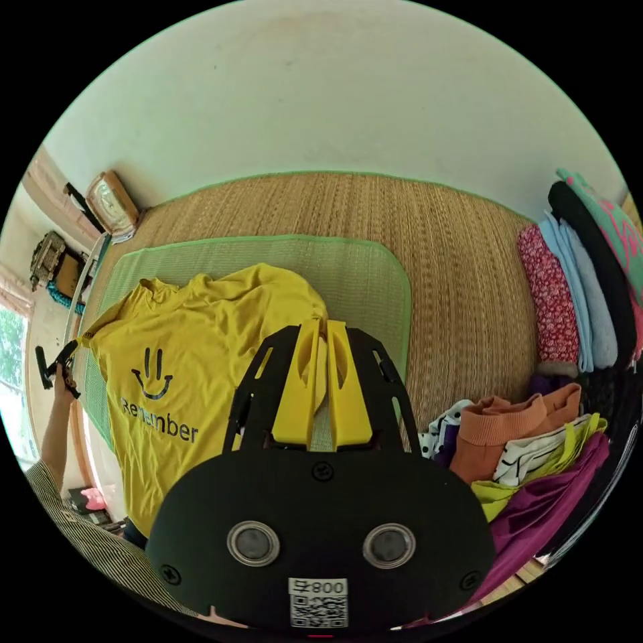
Depth check: is the surface at (278, 202) in front of the surface at (450, 402) from the camera's point of view? Answer yes or no.
Answer:
No
Find the distance between the surface at (207, 411) and the camera. Give it in cm. Roughly is fine.
Answer:
23 cm
Checking: how far is the surface at (200, 382) from my camera right now? Give it in cm. Roughly is fine.
Answer:
25 cm
What's the distance from my viewpoint to the surface at (184, 434)? Give it in cm. Roughly is fine.
Answer:
23 cm
How far into the scene is the surface at (427, 218), counting from the camera? Give it in cm. Roughly is fine.
Answer:
28 cm
distance camera the surface at (181, 429)
Give it in cm. Roughly is fine.
Answer:
23 cm
